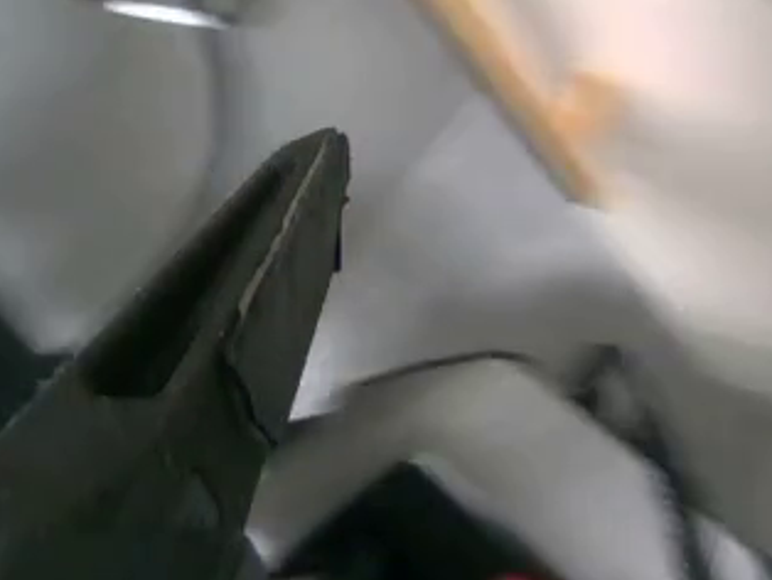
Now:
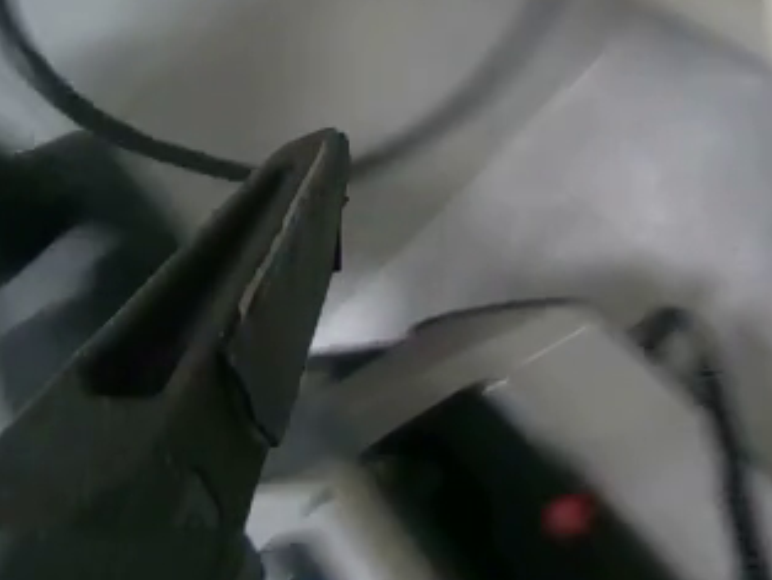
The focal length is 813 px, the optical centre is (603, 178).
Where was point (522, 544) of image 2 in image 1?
out of view
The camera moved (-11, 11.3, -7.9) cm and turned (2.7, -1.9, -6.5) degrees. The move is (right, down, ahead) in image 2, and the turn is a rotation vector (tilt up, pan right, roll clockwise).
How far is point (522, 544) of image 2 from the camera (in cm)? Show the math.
Same point in image 1: out of view, so can't triangulate
Depth by eye ≈ 57.3 cm
